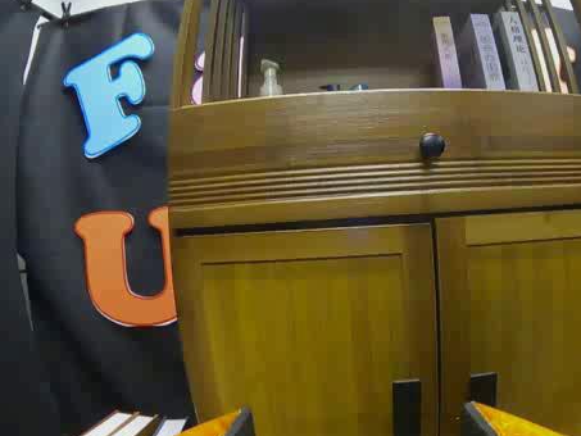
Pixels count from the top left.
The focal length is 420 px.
So which is further, pixel (350, 277) or pixel (489, 28)?
[1] pixel (350, 277)
[2] pixel (489, 28)
=> [2] pixel (489, 28)
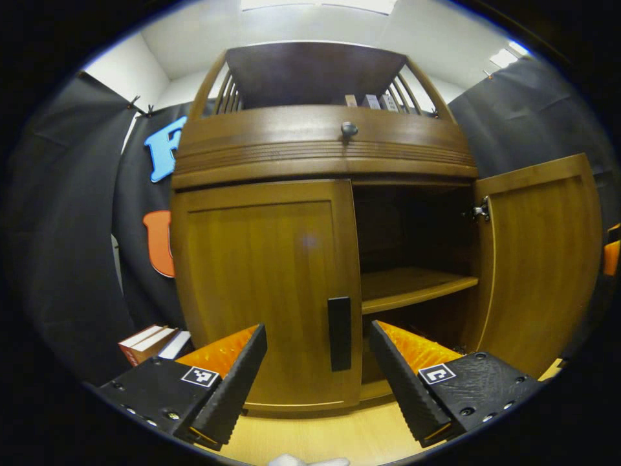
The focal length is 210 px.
So which is further, pixel (215, 351) or pixel (426, 298)?
[1] pixel (426, 298)
[2] pixel (215, 351)
=> [1] pixel (426, 298)
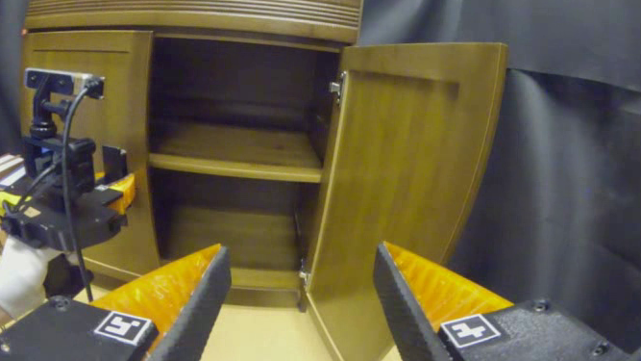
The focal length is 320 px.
So which is further, pixel (251, 152) or pixel (364, 130)?
[1] pixel (364, 130)
[2] pixel (251, 152)
=> [2] pixel (251, 152)
